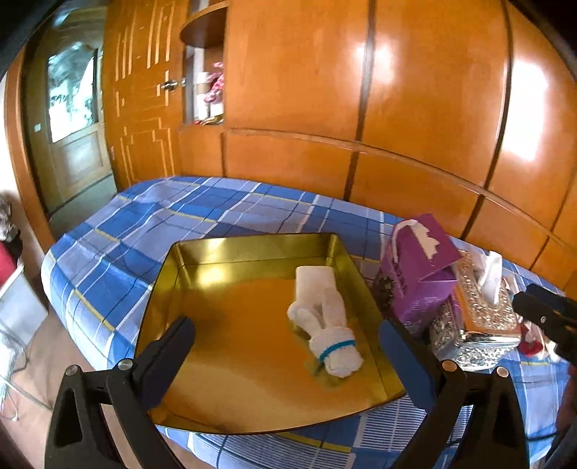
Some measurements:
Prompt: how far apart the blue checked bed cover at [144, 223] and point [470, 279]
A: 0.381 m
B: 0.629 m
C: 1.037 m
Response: B

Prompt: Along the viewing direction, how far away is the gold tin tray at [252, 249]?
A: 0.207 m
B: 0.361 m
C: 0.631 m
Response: B

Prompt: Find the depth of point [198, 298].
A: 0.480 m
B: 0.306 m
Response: B

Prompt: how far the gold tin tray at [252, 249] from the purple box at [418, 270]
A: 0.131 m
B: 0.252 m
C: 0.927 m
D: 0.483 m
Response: B

